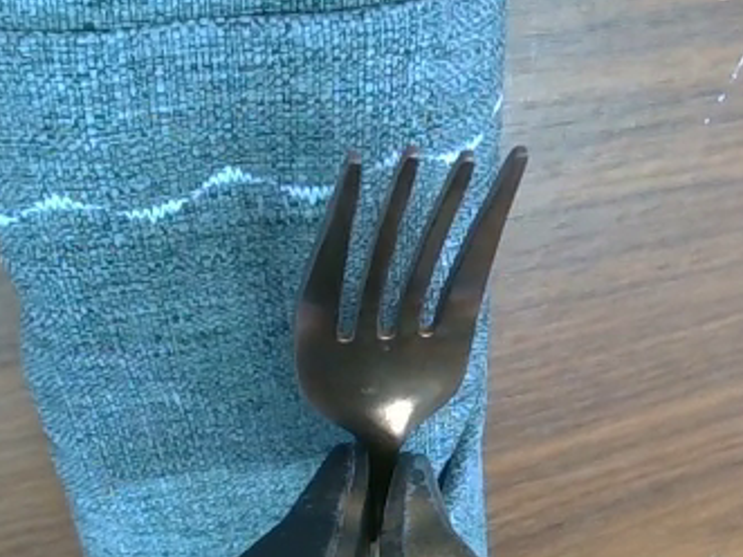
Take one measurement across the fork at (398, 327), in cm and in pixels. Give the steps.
Real size: about 2.7 cm
Opposite edges: (299, 298), (469, 348)
Apparent size = sqrt((469 - 299)^2 + (348 - 298)^2) = 177 px
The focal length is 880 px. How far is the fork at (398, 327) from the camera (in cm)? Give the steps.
Depth = focal length * real size / apparent size = 880 * 2.7 / 177 = 13.4 cm
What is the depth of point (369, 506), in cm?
12.2
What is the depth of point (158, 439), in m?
0.15
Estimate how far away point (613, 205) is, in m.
0.19
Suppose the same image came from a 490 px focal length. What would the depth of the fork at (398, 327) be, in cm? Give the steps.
Depth = focal length * real size / apparent size = 490 * 2.7 / 177 = 7.5 cm
